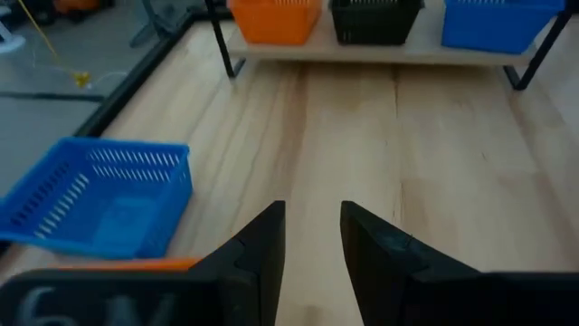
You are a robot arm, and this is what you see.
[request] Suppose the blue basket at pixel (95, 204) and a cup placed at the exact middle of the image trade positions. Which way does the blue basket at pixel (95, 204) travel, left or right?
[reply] Right
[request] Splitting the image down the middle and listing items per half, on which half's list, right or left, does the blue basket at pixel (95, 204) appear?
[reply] Left
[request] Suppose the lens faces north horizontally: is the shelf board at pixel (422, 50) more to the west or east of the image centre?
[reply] East
